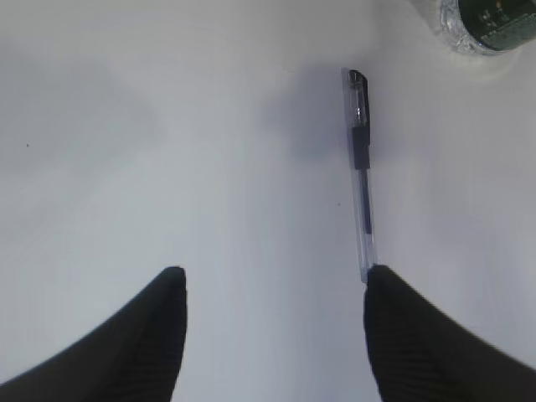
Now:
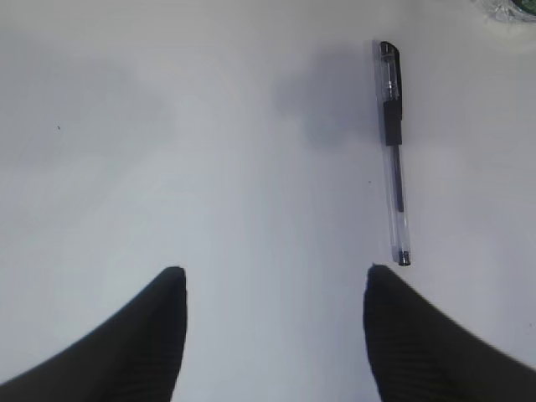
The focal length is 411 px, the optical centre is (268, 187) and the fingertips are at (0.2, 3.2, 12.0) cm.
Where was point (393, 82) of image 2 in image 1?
[361, 109]
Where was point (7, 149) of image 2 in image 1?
out of view
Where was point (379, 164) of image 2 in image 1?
[349, 184]
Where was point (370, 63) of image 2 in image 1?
[340, 88]
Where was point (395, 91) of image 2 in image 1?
[363, 118]
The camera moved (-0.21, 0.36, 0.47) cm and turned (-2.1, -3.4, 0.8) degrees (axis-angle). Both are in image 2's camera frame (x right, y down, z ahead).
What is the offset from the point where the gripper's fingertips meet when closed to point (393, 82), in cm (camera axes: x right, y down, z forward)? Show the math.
Same point in image 1: (361, 109)
Lens distortion: small
Corrected for the turn = (361, 109) rotated by (2.1, 3.4, -0.8) degrees = (387, 90)
Disparity in y = 90 - 82 = 8 px, too small to triangulate
Depth ~ 27.5 cm
Right of the camera = (x - centre x) * depth / focal length = (393 - 268) * 27.5 / 411 = 8.4 cm
Down from the camera = (y - centre y) * depth / focal length = (82 - 187) * 27.5 / 411 = -7.0 cm
From the fingertips = (right, down, depth) - fingertips = (8.4, -7.0, 27.5) - (0.2, 3.2, 12.0) = (8.2, -10.2, 15.5) cm
If I closed now, would that point be between the fingertips? no
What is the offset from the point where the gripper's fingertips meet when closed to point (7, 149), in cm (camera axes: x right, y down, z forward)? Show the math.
Same point in image 1: out of view, so can't triangulate
Depth ~ 26.7 cm
Right of the camera ~ -16.7 cm
Down from the camera ~ -2.4 cm
From the fingertips = (right, down, depth) - fingertips = (-16.7, -2.4, 26.7) - (0.2, 3.2, 12.0) = (-16.9, -5.6, 14.7) cm
If I closed now, would that point be between the fingertips? no
